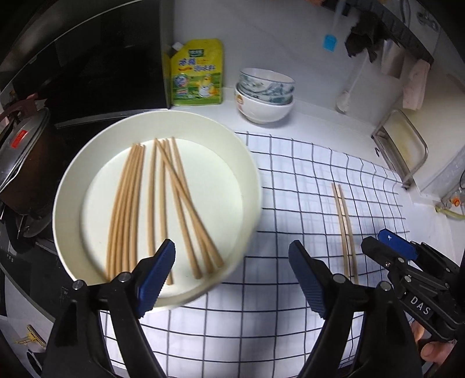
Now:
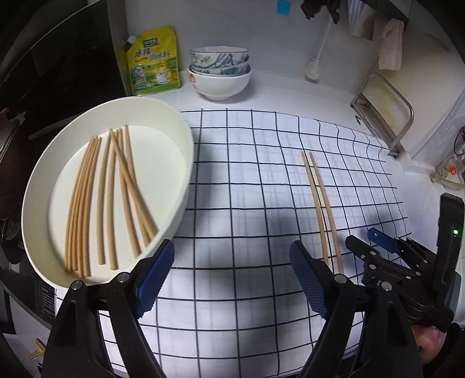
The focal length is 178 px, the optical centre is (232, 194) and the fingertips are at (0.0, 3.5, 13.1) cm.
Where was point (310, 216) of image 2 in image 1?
[337, 242]
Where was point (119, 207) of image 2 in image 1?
[173, 221]
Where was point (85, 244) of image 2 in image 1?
[133, 254]
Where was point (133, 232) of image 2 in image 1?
[191, 247]
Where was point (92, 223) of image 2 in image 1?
[141, 233]
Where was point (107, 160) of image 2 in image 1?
[155, 170]
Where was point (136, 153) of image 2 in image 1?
[187, 168]
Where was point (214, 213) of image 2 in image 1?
[261, 235]
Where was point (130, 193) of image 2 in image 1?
[185, 207]
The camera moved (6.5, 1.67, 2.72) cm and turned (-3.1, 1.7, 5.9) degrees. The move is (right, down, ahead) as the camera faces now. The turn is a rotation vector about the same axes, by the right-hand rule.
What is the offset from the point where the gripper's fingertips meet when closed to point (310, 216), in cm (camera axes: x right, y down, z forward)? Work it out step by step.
In image 1: (337, 242)
Lens distortion: too large to triangulate
Estimated depth ≈ 24.4 cm
Right of the camera ≈ 11.6 cm
Down from the camera ≈ 3.3 cm
From the fingertips = (right, down, depth) - fingertips = (11.6, 3.3, 24.4) - (0.0, 3.5, 13.1) = (11.6, -0.2, 11.3) cm
Would closing now pinch that exact spot? no
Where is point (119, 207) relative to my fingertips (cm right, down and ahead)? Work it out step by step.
In image 1: (173, 221)
Lens distortion: too large to triangulate
Estimated depth ≈ 19.8 cm
Right of the camera ≈ -14.7 cm
Down from the camera ≈ 1.6 cm
From the fingertips = (right, down, depth) - fingertips = (-14.7, 1.6, 19.8) - (0.0, 3.5, 13.1) = (-14.7, -1.9, 6.7) cm
Would closing now pinch that exact spot? no
